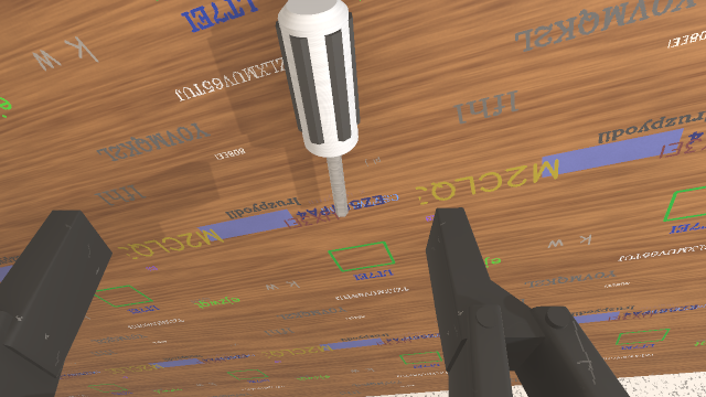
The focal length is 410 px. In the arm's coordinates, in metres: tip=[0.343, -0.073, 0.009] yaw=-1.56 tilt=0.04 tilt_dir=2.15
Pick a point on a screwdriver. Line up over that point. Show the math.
Screwdriver: at (322, 81)
Where the gripper would land: (291, 96)
Offset right in the picture ~ 0.014 m
Offset up in the picture ~ 0.022 m
Picture right, in the arm's axes = (cos(yaw), sin(yaw)) = (cos(-1.56), sin(-1.56)) = (0.011, -1.000)
Picture up, in the arm's axes = (-sin(yaw), cos(yaw)) = (1.000, 0.011)
Move = offset right * picture right + offset up * picture up = 0.014 * (0.011, -1.000) + 0.022 * (1.000, 0.011) = (0.022, -0.014) m
Target = tip + move = (0.343, -0.073) + (0.022, -0.014) = (0.365, -0.087) m
Length of the move = sqrt(0.022**2 + (-0.014)**2) = 0.026 m
Lined up before the move (within 0.02 m)? 0.026 >= 0.02, so no
